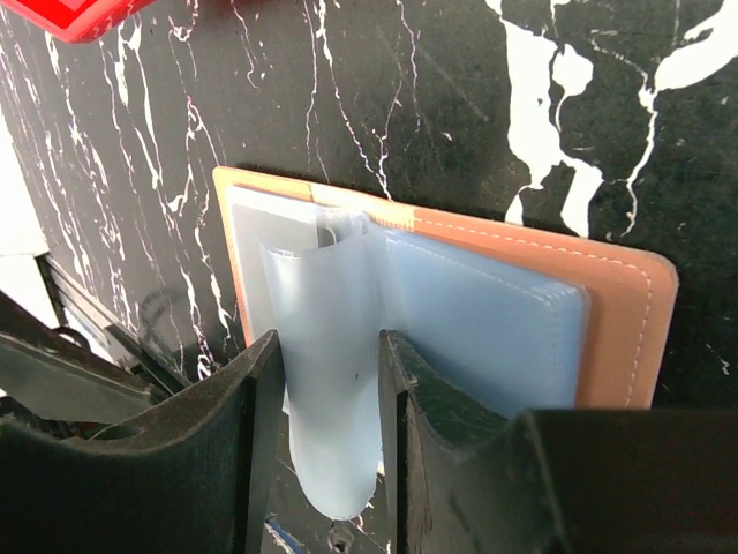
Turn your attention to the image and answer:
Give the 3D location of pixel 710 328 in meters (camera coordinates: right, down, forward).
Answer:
(0.061, 0.009, 0.090)

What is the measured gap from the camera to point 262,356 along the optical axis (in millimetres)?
120

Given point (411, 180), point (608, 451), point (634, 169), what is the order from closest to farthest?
1. point (608, 451)
2. point (634, 169)
3. point (411, 180)

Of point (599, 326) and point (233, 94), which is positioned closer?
point (599, 326)

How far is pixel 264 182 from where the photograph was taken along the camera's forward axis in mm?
173

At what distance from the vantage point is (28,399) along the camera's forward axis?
0.17 meters

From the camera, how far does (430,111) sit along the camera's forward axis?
118mm

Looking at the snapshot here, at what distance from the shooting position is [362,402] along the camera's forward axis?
0.496ft

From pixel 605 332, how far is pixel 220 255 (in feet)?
0.56

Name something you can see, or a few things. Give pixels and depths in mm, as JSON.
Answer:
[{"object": "card holder", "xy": [603, 301], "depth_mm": 99}]

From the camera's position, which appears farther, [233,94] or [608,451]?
[233,94]

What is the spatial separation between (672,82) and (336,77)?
83 millimetres

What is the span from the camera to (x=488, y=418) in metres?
0.08

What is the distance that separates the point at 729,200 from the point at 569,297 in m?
0.03

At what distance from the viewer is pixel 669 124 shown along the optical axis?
8.4cm

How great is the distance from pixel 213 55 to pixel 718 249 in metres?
0.16

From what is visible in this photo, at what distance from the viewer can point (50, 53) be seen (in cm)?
30.9

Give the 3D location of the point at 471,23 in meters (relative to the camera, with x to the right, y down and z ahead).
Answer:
(0.021, -0.052, 0.103)
